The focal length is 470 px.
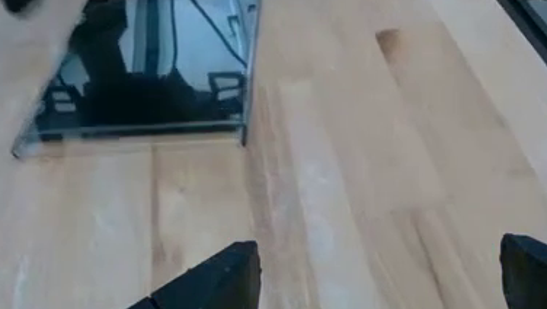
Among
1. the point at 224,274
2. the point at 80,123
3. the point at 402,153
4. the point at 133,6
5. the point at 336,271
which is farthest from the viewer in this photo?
the point at 133,6

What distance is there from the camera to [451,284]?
0.625 ft

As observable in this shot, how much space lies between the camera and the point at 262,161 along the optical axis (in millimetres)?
247

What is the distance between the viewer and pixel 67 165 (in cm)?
26.4

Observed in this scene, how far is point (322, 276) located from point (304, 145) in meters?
0.075

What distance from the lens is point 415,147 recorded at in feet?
0.781

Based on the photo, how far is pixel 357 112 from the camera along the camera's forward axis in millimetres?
259

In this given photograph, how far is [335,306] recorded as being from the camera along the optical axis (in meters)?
0.193

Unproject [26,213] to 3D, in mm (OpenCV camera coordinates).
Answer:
(-120, 29, 247)

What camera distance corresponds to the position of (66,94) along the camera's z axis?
0.300 m

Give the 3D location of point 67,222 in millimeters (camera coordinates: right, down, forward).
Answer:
(-98, 33, 241)

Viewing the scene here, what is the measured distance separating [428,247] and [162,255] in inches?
4.75

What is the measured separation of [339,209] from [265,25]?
15.2cm

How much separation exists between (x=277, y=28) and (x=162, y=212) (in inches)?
5.82

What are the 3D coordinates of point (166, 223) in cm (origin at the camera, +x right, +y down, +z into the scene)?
(-5.0, 3.3, 23.1)

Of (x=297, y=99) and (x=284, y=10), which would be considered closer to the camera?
(x=297, y=99)

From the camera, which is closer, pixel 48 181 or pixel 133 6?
pixel 48 181

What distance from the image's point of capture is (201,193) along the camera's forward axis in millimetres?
240

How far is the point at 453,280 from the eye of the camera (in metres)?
0.192

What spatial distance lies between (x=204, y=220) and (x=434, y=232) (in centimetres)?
10.8

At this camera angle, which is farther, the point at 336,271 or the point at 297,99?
the point at 297,99

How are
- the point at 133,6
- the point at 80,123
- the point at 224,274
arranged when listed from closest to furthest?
1. the point at 224,274
2. the point at 80,123
3. the point at 133,6

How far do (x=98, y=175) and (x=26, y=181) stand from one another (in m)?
0.037
